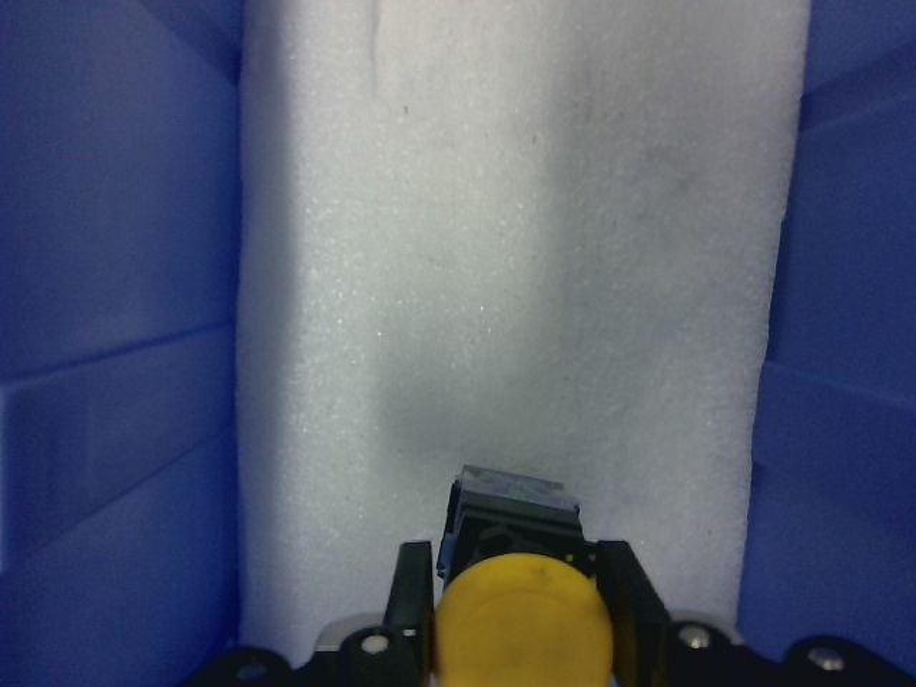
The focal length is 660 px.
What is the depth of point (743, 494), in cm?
21.8
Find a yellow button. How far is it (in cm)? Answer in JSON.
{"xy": [523, 621], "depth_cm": 13.1}
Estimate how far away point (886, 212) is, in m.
0.166
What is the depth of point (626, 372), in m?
0.211
